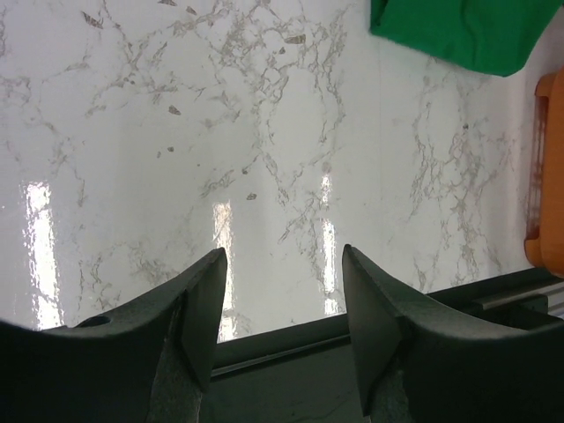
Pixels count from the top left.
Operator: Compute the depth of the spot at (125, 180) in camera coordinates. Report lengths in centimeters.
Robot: 28.4 cm
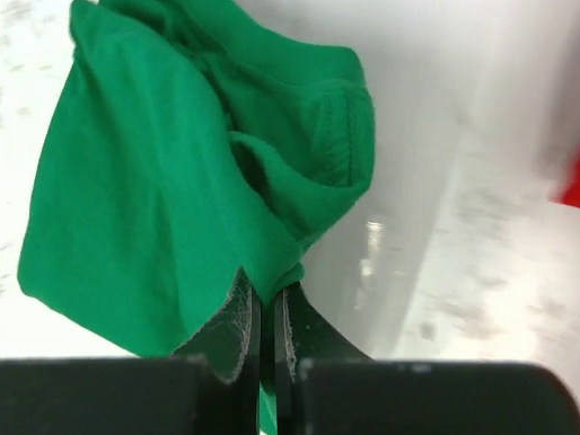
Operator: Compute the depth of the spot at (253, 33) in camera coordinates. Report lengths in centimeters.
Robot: 23.2 cm
